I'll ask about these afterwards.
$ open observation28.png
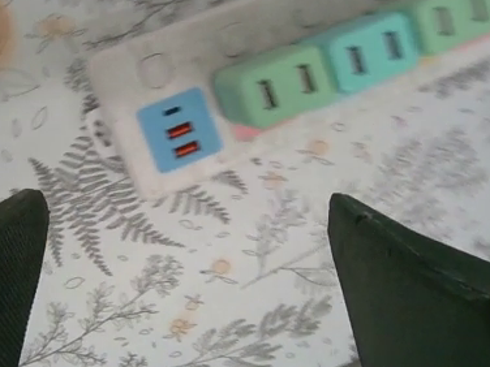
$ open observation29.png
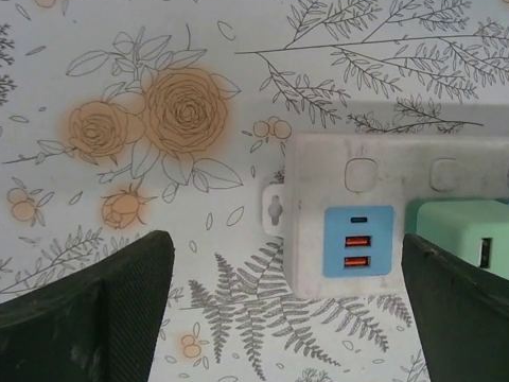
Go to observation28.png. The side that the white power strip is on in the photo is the left.
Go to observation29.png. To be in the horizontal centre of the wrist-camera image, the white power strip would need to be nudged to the left.
